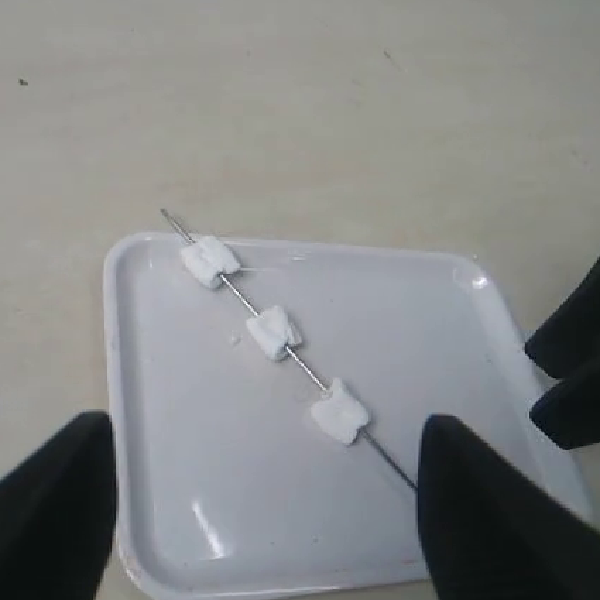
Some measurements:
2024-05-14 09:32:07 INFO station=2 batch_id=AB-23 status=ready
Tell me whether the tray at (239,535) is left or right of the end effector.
left
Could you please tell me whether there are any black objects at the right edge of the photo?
Yes, there are.
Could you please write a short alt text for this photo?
A thin metal skewer holding soft white pieces lies across a pale tray on a light surface.
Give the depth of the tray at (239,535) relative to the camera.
31.9 centimeters
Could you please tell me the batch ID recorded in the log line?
The batch ID recorded is AB-23.
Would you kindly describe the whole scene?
A shallow, pale tray with rounded corners rests on a light beige surface. Three white chunks are threaded on a thin metal rod that lies diagonally across it. Dark, blurry gripper parts show at the lower edges, and more black shapes come in from the right.
